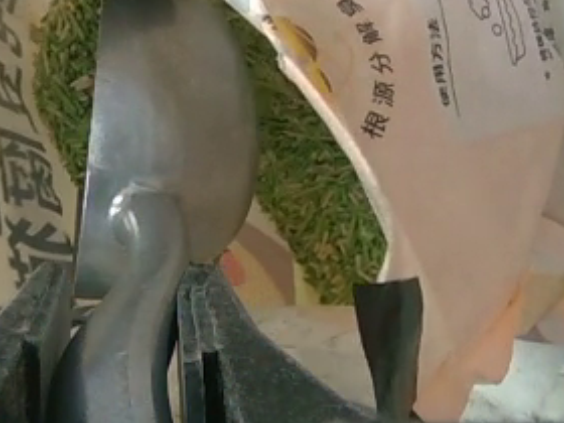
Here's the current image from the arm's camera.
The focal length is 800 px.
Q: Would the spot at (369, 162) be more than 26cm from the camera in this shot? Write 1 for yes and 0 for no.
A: 0
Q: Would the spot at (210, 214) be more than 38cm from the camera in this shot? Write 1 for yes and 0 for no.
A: 0
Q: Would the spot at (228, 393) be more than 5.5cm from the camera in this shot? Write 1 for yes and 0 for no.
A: 1
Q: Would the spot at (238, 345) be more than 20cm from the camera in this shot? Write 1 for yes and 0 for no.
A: 0
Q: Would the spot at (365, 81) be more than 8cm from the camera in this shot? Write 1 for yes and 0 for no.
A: 1
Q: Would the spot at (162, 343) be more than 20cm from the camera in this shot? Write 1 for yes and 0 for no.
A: 0
